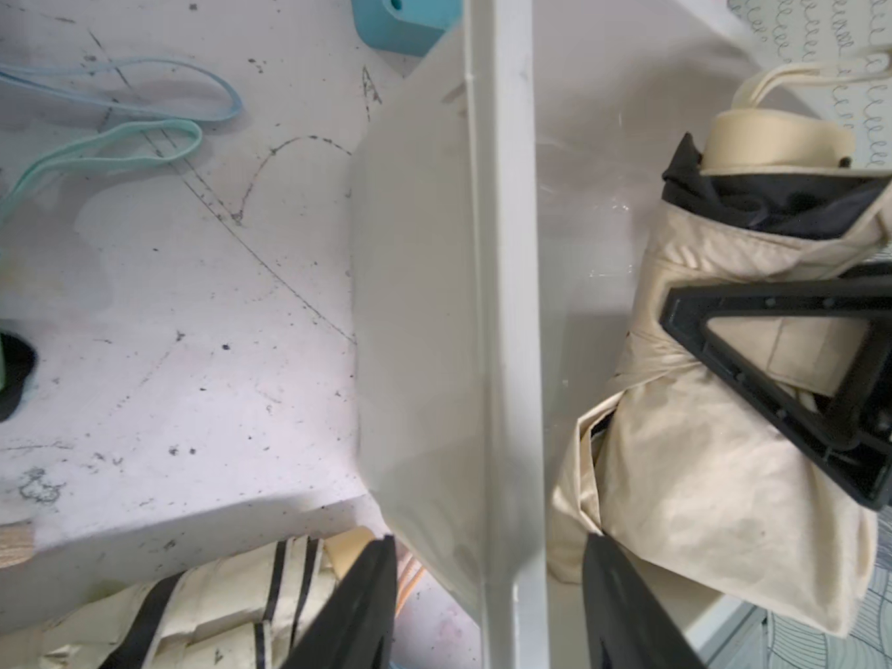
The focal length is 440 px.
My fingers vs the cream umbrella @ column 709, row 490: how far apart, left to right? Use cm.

8.1 to the right

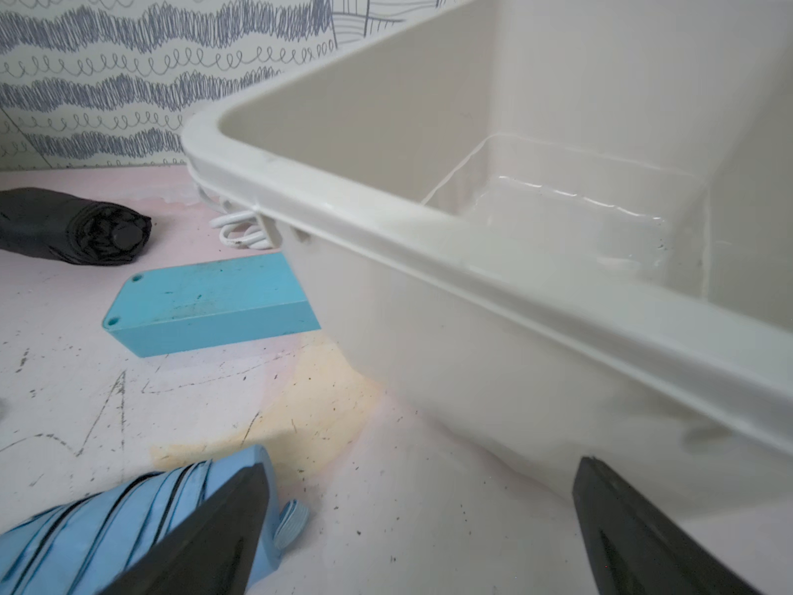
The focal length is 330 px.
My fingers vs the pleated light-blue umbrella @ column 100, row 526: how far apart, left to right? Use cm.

12.7 to the left

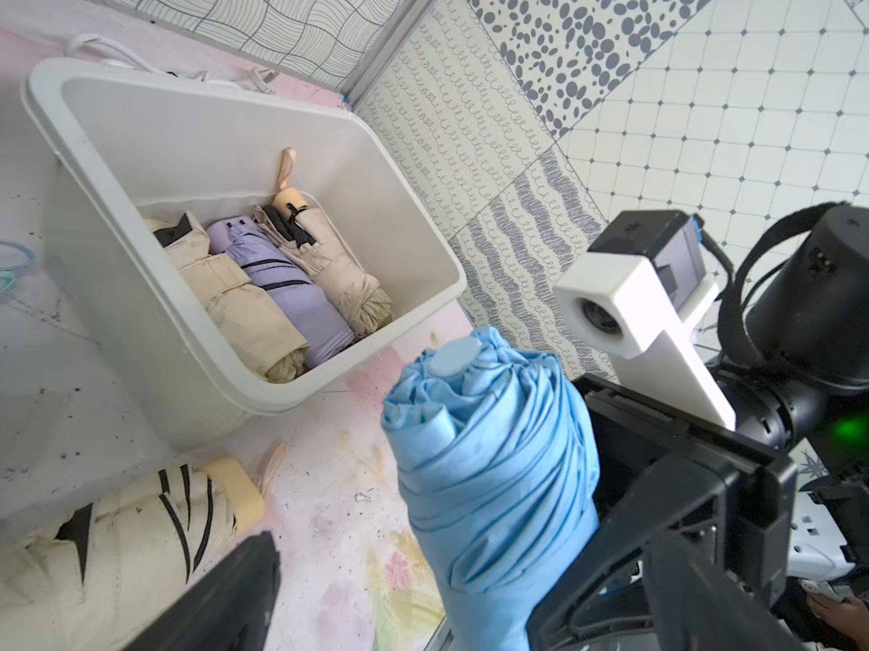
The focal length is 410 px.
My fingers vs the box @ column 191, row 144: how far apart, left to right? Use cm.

20.2 to the left

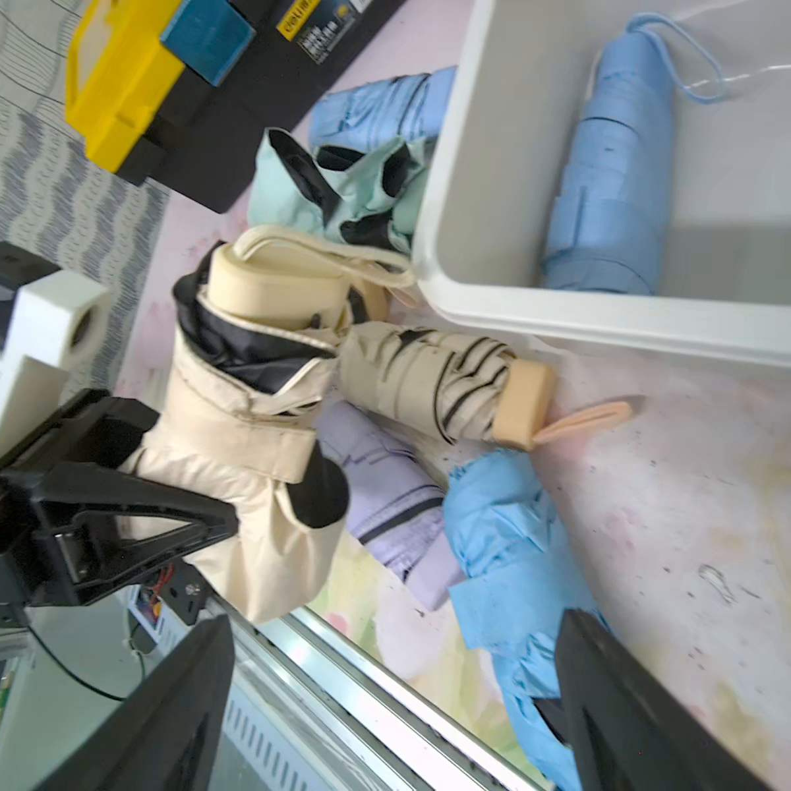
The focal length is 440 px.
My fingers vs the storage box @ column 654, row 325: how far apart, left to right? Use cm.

7.7 to the right

